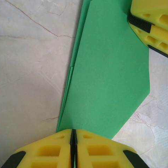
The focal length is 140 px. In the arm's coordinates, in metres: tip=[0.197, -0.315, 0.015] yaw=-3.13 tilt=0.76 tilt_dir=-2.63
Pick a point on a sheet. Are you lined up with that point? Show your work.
Sheet: at (109, 77)
Spot straight below the gripper: (70, 135)
Offset right in the picture ≈ 0.037 m
Offset up in the picture ≈ 0.038 m
Picture right, in the arm's axes = (cos(yaw), sin(yaw)) = (cos(-3.13), sin(-3.13)) = (-1.000, -0.012)
Picture up, in the arm's axes = (-sin(yaw), cos(yaw)) = (0.012, -1.000)
Move = offset right * picture right + offset up * picture up = 0.037 * (-1.000, -0.012) + 0.038 * (0.012, -1.000) = (-0.037, -0.038) m
New position = tip + move = (0.197, -0.315) + (-0.037, -0.038) = (0.160, -0.353) m
Length of the move = sqrt((-0.037)^2 + (-0.038)^2) = 0.053 m
Lined up (within 0.02 m)? 0.053 >= 0.02, so no
